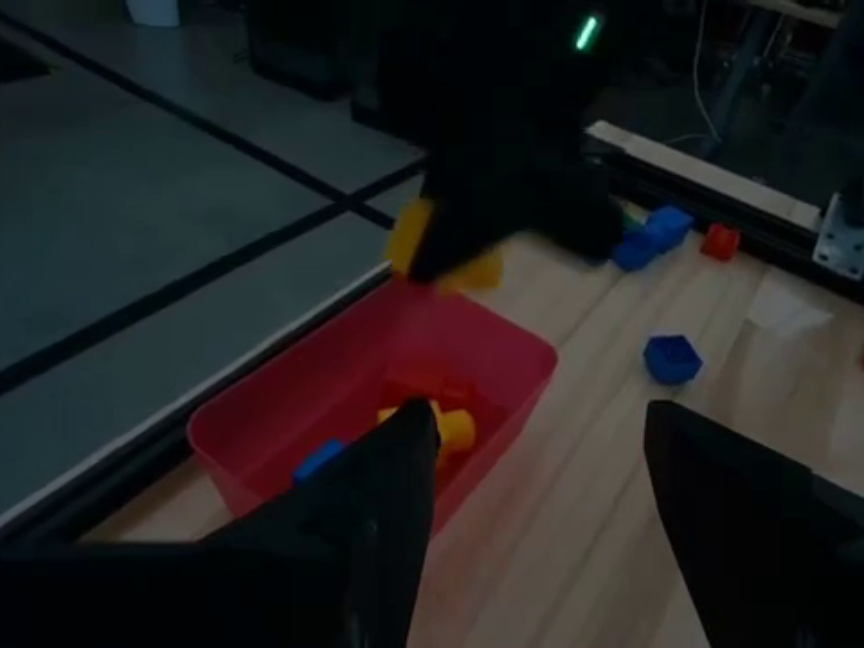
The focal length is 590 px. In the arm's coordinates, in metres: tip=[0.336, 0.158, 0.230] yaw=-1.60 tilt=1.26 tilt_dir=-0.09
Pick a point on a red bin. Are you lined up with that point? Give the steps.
Red bin: at (278, 418)
Going straight down, the gripper lands: below the image
Offset right in the image ~ -0.113 m
Offset up in the image ~ 0.171 m
Image right, in the arm's axes = (cos(yaw), sin(yaw)) = (cos(-1.60), sin(-1.60)) = (-0.029, -1.000)
Image up, in the arm's axes = (-sin(yaw), cos(yaw)) = (1.000, -0.029)
Move = offset right * image right + offset up * image up = -0.113 * (-0.029, -1.000) + 0.171 * (1.000, -0.029) = (0.174, 0.108) m
Goal = tip + move = (0.336, 0.158) + (0.174, 0.108) = (0.510, 0.266) m
Length of the move = sqrt(0.174**2 + 0.108**2) = 0.205 m
Lined up (within 0.02 m)? 0.205 >= 0.02, so no
